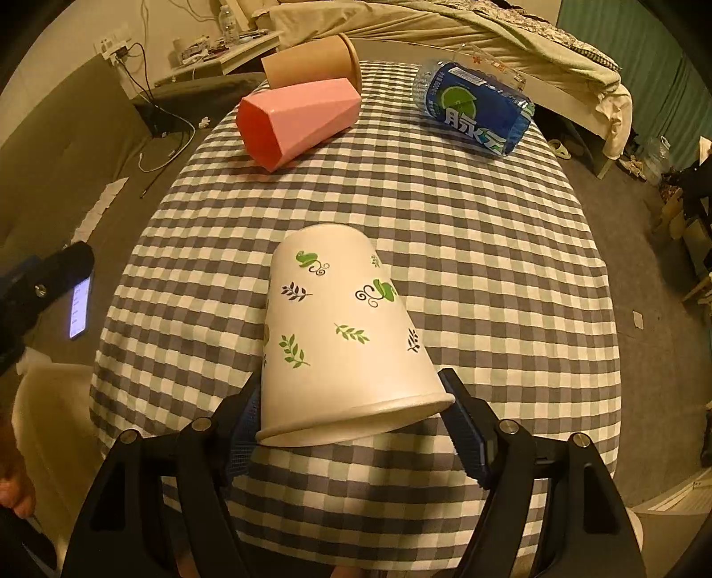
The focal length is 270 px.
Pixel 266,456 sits 0.12 m from the camera.
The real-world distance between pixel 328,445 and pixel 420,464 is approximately 0.05 m.
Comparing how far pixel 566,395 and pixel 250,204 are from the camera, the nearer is pixel 566,395.
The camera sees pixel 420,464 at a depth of 0.12 m.
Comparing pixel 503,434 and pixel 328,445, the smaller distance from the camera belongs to pixel 503,434.
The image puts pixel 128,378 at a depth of 0.13 m.
